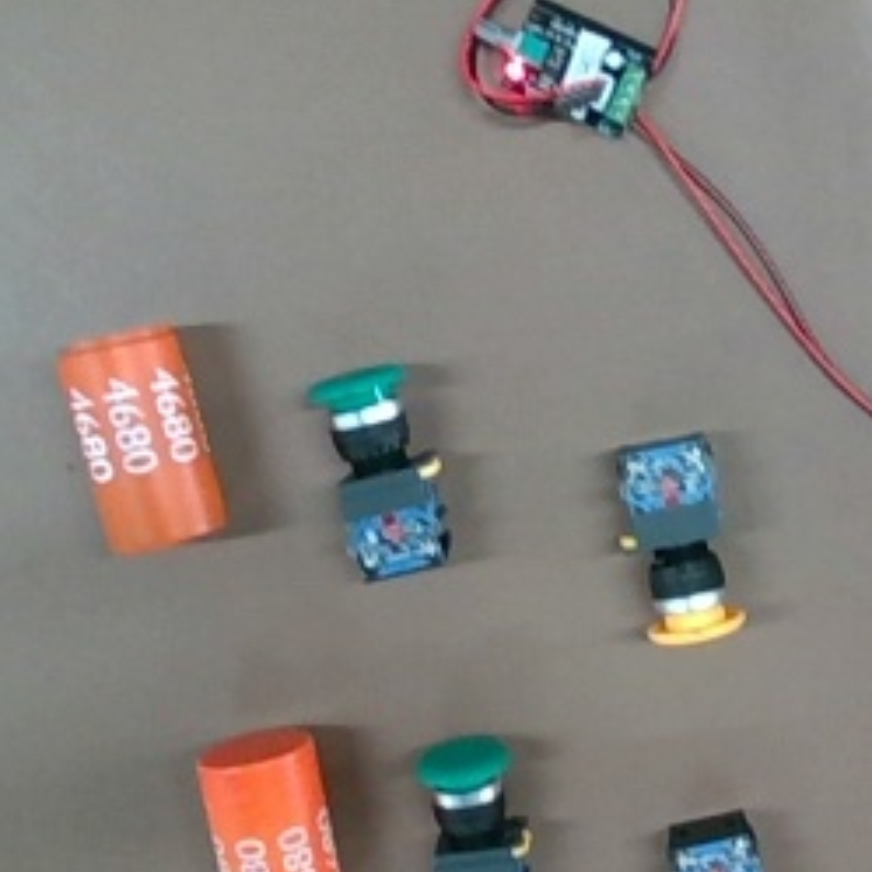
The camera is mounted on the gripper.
1. Say how far the orange cylinder located at column 127, row 386 is from the green cap located at column 453, row 765.
Roughly 19.0 cm.
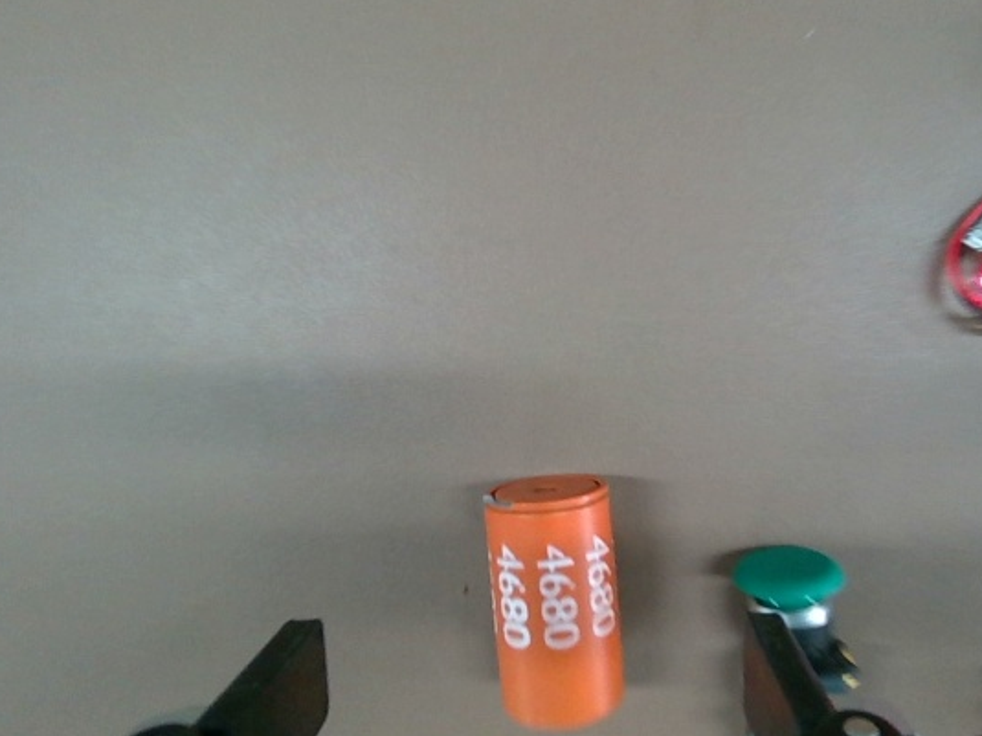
2. Say how far the orange cylinder located at column 547, row 522 is from the green button located at column 784, row 577.
Roughly 8.7 cm.
